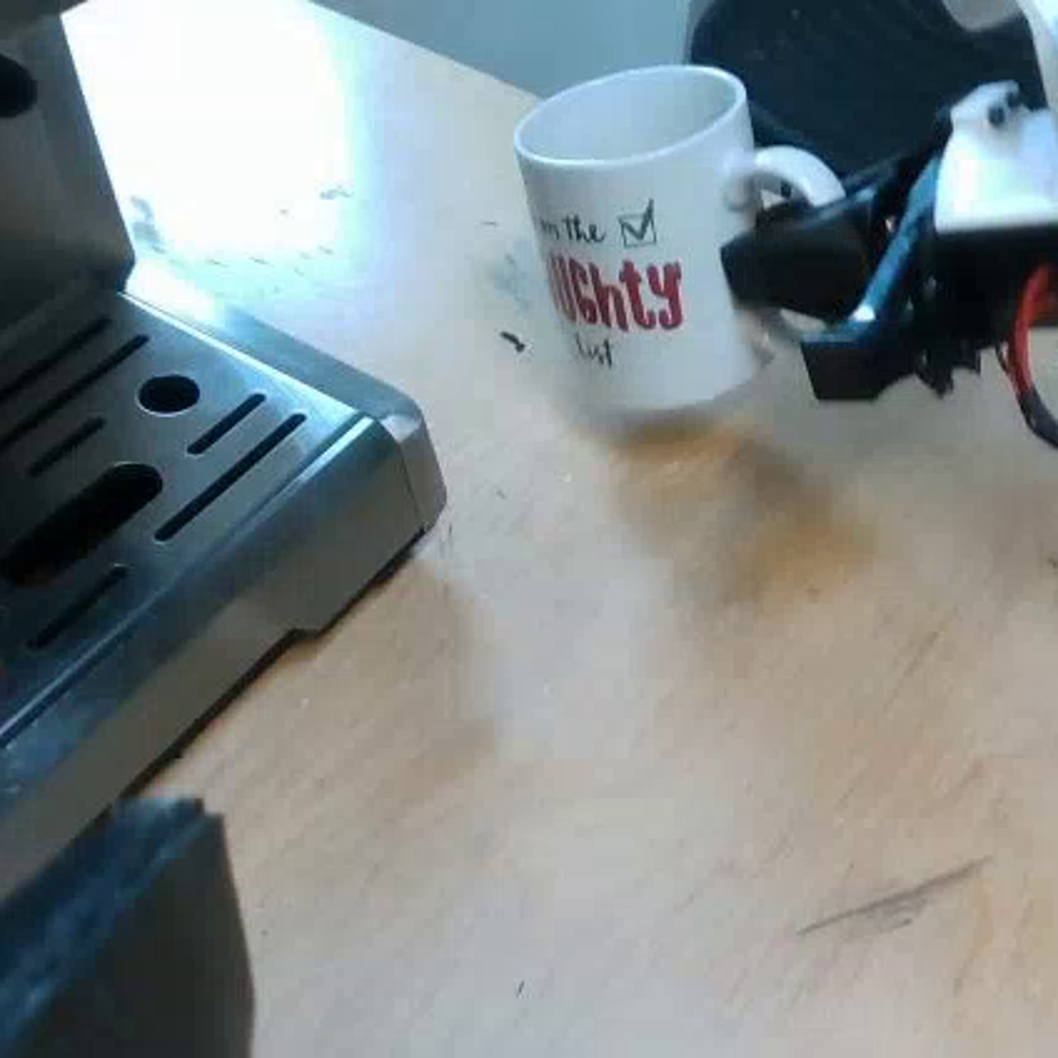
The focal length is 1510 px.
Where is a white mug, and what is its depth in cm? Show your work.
Pixel: (642, 233)
Endpoints: (654, 69), (730, 387)
Size in the image = √((730 − 654)² + (387 − 69)²) = 327 px
Physical size ≈ 11.6 cm
Distance = focal length × physical size / size in the image = 1510 × 11.6 / 327 = 53.6 cm
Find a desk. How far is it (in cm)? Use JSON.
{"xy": [782, 719], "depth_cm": 49.0}
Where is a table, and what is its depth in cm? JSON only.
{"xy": [707, 747], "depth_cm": 48.0}
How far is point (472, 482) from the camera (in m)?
0.547
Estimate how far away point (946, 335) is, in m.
0.446
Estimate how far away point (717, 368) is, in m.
0.526
